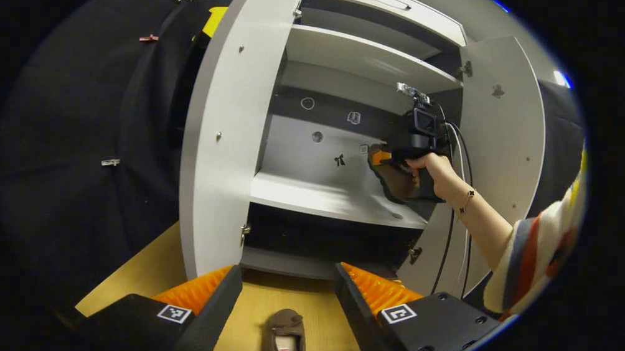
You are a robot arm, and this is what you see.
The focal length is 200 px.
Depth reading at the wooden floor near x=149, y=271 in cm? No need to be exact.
About 34 cm
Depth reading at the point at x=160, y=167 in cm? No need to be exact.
About 73 cm
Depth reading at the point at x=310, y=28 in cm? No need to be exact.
About 34 cm
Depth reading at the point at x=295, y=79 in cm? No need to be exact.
About 60 cm
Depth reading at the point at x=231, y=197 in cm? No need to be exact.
About 26 cm
